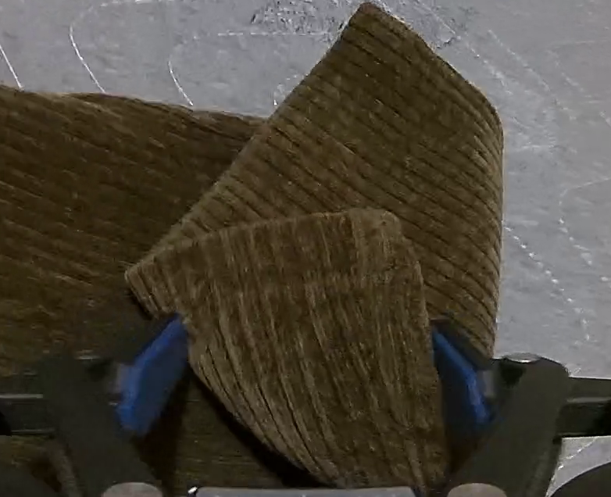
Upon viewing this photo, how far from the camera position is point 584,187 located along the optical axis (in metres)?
0.31

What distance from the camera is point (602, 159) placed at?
0.34m

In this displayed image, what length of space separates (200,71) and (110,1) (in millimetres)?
67

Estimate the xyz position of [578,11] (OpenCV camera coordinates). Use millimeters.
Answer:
(242, -204, 445)

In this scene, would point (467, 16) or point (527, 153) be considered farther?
point (467, 16)

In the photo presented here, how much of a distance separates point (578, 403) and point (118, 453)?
0.231 feet

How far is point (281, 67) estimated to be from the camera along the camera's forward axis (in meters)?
0.28

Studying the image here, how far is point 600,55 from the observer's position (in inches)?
16.23

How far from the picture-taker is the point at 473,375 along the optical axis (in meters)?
0.10

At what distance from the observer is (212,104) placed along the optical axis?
0.837ft

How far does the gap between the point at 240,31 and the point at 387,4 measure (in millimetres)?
110

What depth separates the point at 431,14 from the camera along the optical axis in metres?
0.35

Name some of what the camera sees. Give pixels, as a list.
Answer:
- cuff (303, 292)

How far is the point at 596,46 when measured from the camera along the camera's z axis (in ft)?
1.38

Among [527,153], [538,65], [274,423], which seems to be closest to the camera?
[274,423]

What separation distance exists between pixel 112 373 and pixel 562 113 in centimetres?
33.5

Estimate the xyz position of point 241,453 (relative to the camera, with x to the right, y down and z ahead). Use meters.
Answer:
(-0.016, 0.051, 0.139)
